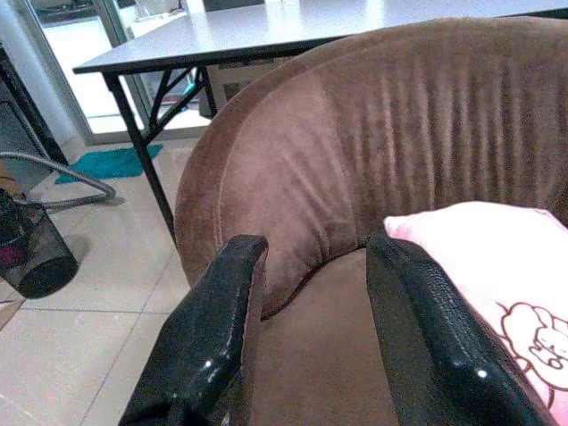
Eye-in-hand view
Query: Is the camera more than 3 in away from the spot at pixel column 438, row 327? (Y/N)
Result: N
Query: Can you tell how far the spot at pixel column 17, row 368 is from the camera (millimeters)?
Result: Approx. 1006 mm
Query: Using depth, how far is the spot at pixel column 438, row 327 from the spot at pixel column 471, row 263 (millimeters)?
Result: Approx. 414 mm
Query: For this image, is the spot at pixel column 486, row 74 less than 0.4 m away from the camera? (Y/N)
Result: N
